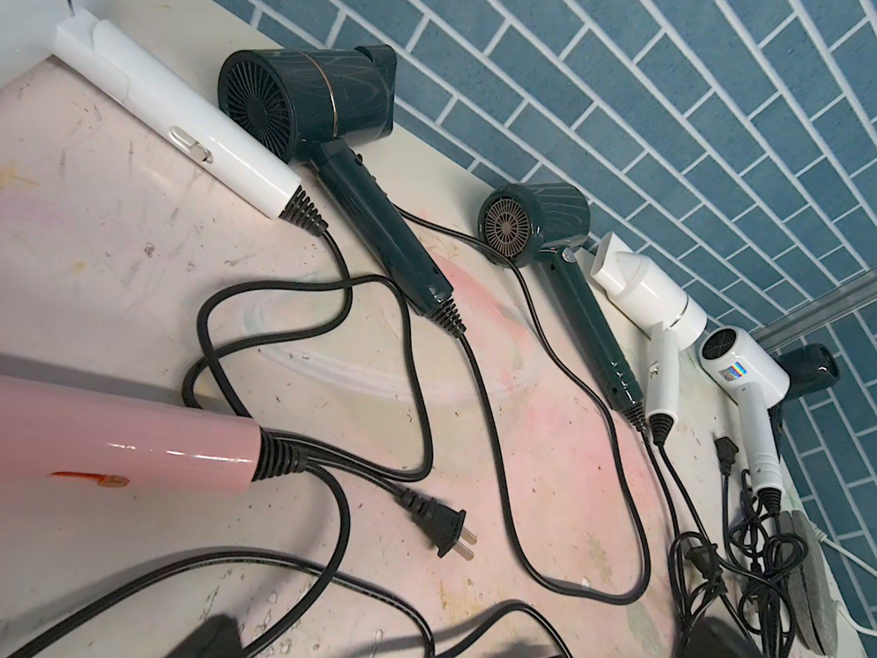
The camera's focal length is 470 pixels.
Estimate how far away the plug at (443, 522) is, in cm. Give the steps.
Physical span ≈ 4.5 cm
Endpoints: (423, 495), (471, 559)
Span in pixels = √((471 − 423)² + (559 − 495)²) = 80 px
Distance from the camera = focal length × physical span / span in pixels = 470 × 4.5 / 80 = 26.4 cm
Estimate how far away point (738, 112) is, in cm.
50.8
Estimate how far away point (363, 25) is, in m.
0.424
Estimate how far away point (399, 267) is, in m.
0.339
